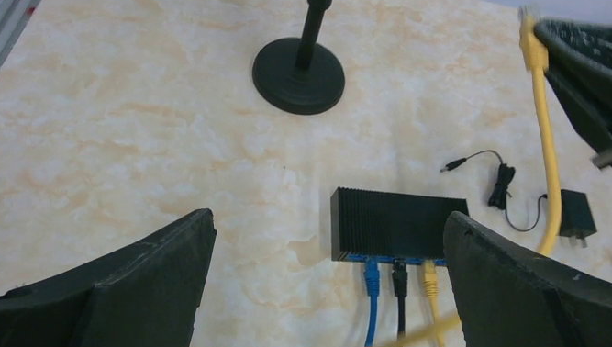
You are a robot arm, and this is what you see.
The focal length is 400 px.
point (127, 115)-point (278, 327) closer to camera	Point (278, 327)
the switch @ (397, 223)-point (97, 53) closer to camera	The switch @ (397, 223)
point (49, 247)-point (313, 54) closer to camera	Point (49, 247)
